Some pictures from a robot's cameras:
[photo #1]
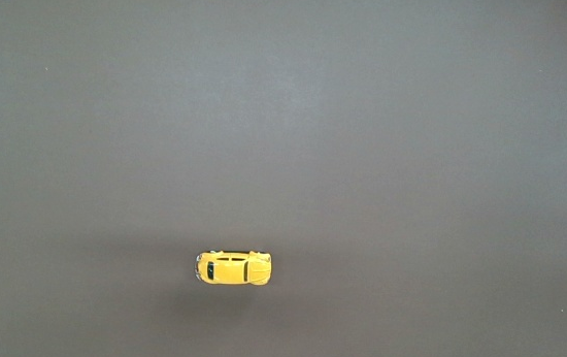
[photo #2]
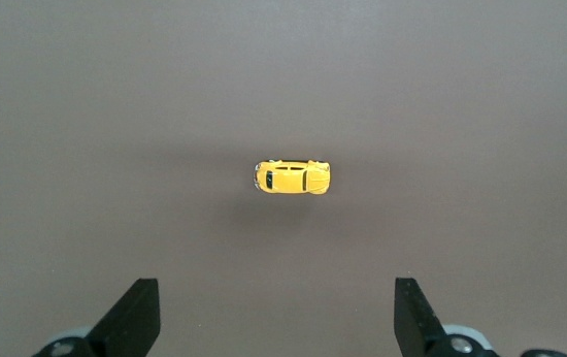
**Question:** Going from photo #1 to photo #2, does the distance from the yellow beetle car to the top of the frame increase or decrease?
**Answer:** decrease

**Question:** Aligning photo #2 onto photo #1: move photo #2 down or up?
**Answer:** down

